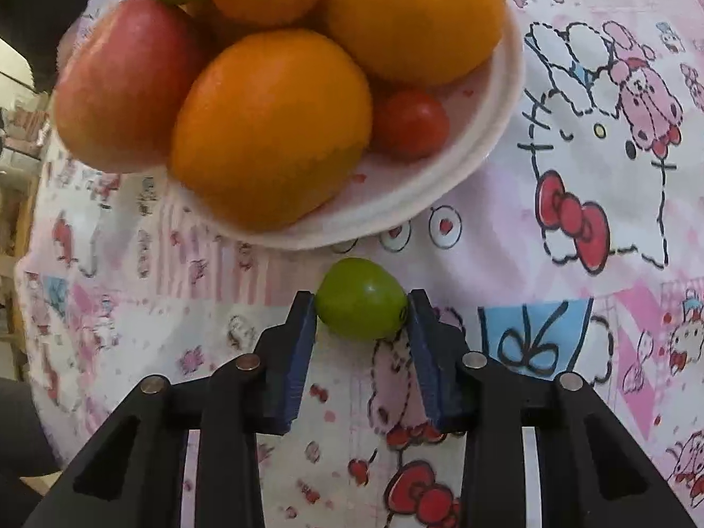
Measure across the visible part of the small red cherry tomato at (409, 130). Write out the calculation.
Physical size ≈ 3.1 cm
Edge pixels: (409, 163), (411, 87)
Apparent size = √((411 - 409)² + (163 - 87)²) = 76 px
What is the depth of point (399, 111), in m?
0.121
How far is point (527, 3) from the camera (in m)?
0.142
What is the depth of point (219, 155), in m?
0.095
